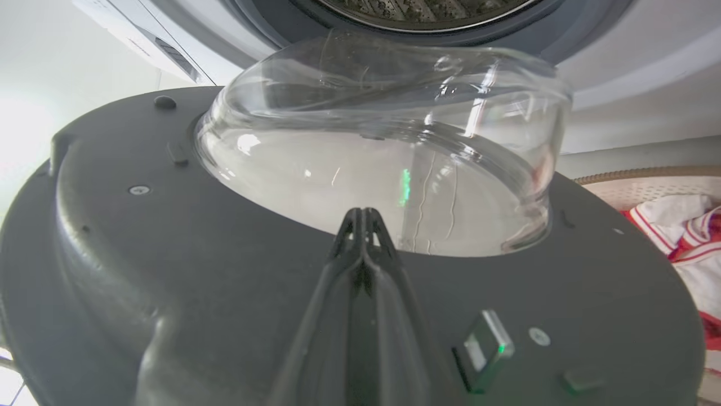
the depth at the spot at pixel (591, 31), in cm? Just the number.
22.8
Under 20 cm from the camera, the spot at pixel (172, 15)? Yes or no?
No
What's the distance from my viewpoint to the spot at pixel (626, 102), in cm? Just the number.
30.3
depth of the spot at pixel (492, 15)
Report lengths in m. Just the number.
0.336
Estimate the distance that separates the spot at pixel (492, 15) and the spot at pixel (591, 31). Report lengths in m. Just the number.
0.141
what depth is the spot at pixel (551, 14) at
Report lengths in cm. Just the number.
24.6
